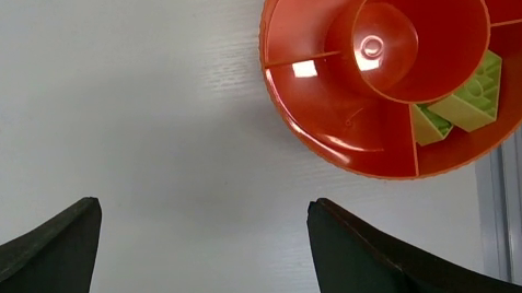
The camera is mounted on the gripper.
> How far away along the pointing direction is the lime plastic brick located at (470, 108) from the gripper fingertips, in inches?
3.4in
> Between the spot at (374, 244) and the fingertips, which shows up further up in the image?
The fingertips
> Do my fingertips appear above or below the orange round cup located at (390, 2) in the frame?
Below
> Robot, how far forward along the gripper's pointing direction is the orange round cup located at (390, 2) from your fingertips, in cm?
15.3cm
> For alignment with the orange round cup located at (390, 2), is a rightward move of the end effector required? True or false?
True
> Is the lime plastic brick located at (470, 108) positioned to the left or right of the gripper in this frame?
Right
